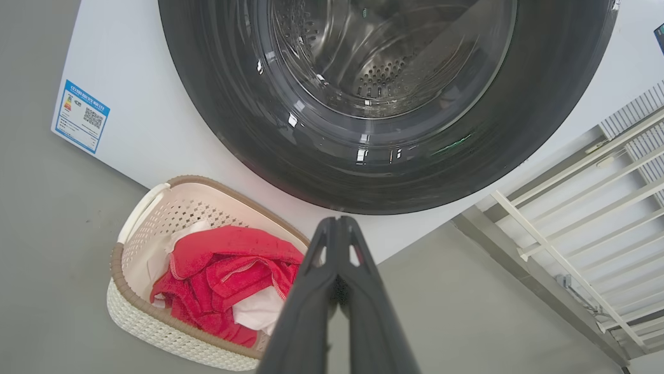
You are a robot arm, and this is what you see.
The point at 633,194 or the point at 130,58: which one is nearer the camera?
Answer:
the point at 130,58
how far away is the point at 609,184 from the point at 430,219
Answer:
1422 millimeters
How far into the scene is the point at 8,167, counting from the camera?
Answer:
419 millimeters
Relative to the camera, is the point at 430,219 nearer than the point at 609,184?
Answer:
yes
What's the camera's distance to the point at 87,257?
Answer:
433 millimeters
